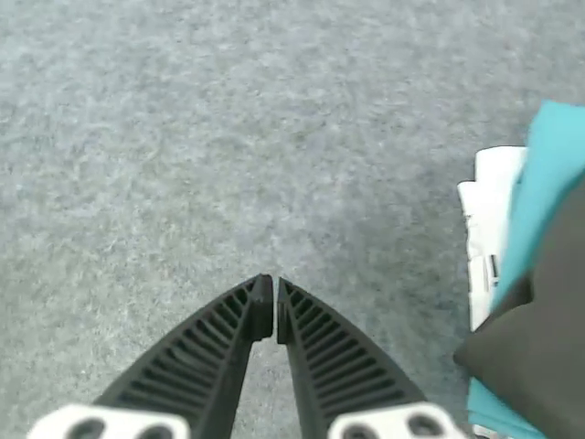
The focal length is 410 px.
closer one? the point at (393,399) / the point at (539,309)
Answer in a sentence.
The point at (393,399) is nearer.
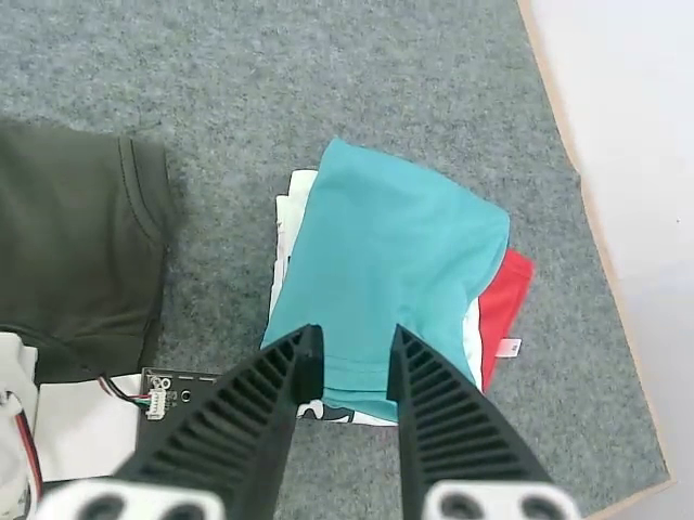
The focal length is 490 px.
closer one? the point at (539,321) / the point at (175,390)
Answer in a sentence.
The point at (175,390) is nearer.
